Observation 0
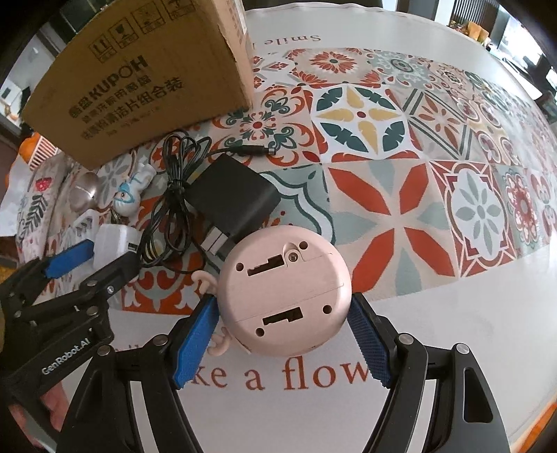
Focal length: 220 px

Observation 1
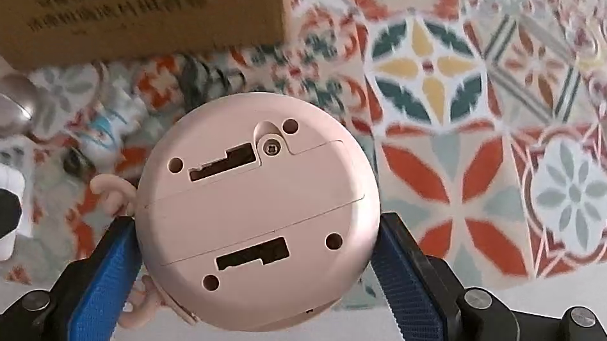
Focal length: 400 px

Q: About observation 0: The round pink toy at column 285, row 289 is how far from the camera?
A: 9.9 cm.
